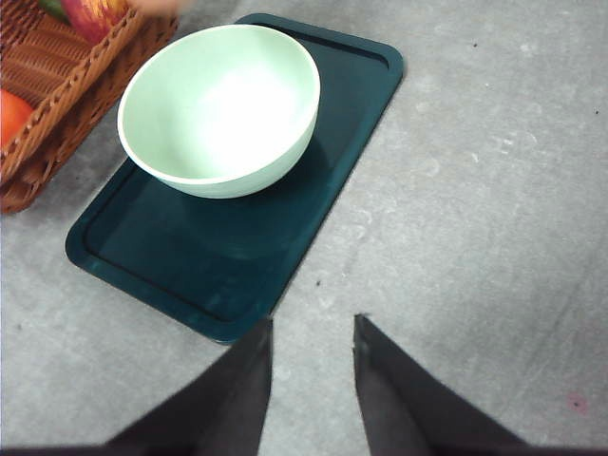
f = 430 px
Find the true width of the bowl. I need it in mm.
Answer: 125 mm
Work out how far the tray at pixel (214, 263) is from the camera's viewpoint. I need it in mm.
Answer: 292 mm
Please report the distance between the lens and the bowl. I need it in mm.
Answer: 327 mm
